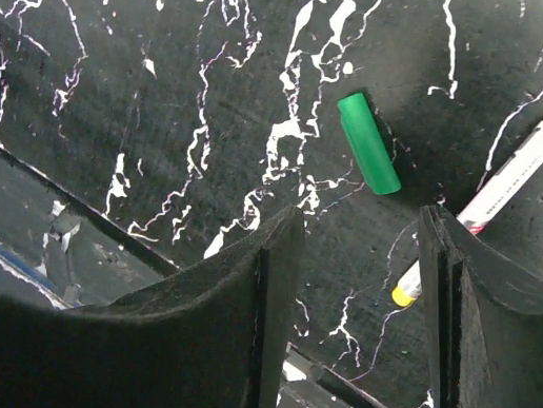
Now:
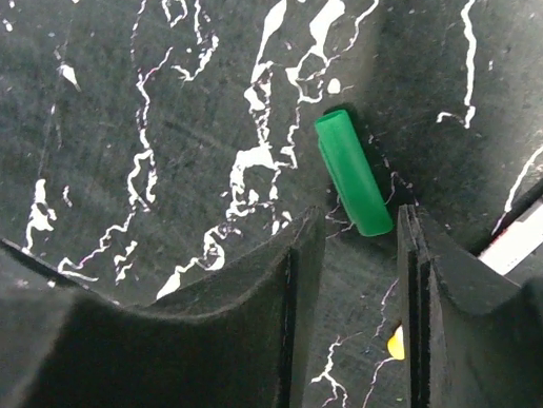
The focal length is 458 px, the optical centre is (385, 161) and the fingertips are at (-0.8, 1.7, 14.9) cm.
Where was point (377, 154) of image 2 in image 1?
[382, 123]
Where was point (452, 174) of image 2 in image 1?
[441, 138]
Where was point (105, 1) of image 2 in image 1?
[180, 8]
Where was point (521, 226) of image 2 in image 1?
[497, 180]
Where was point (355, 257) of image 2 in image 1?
[365, 214]
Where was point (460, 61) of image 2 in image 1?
[444, 44]
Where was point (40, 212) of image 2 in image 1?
[118, 181]
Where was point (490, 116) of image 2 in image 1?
[470, 88]
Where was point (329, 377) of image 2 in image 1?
[344, 331]
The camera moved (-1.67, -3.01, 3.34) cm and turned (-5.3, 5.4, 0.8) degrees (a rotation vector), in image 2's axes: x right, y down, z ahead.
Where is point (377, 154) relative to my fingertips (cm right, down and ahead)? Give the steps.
Same point in image 1: (382, 123)
Lens distortion: small
With the camera's turn undone = (382, 123) rotated by (5.3, -5.4, -0.8) degrees = (338, 80)
Disparity in y = 80 - 154 = -74 px
Pixels from centre = 80 - 161 = -81 px
Depth = (focal length * move down - pixels from centre * move ahead) / disparity = (458 * (-3.01) - (-81) * 3.34) / (-74) = (-1378.58 - (-270.54)) / (-74) = -1108.04 / (-74) = 15.0 cm
Right of the camera = (x - centre x) * depth / focal length = (377 - 385) * 15.0 / 458 = -0.3 cm
Down from the camera = (y - centre y) * depth / focal length = (154 - 161) * 15.0 / 458 = -0.2 cm
From the fingertips = (right, down, depth) - fingertips = (-0.3, -0.2, 15.0) - (-0.8, 1.7, 14.9) = (0.5, -1.9, 0.1) cm
Would closing now pinch that exact spot? no
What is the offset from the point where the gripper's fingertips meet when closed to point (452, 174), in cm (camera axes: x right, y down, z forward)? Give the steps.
Same point in image 1: (441, 138)
Lens distortion: small
With the camera's turn undone = (441, 138) rotated by (5.3, -5.4, -0.8) degrees = (397, 95)
Disparity in y = 95 - 174 = -79 px
Pixels from centre = 95 - 161 = -66 px
Depth = (focal length * move down - pixels from centre * move ahead) / disparity = (458 * (-3.01) - (-66) * 3.34) / (-79) = (-1378.58 - (-220.44)) / (-79) = -1158.14 / (-79) = 14.7 cm
Right of the camera = (x - centre x) * depth / focal length = (452 - 385) * 14.7 / 458 = 2.2 cm
Down from the camera = (y - centre y) * depth / focal length = (174 - 161) * 14.7 / 458 = 0.4 cm
From the fingertips = (right, down, depth) - fingertips = (2.2, 0.4, 14.7) - (-0.8, 1.7, 14.9) = (3.0, -1.3, -0.2) cm
Would closing now pinch that exact spot? maybe
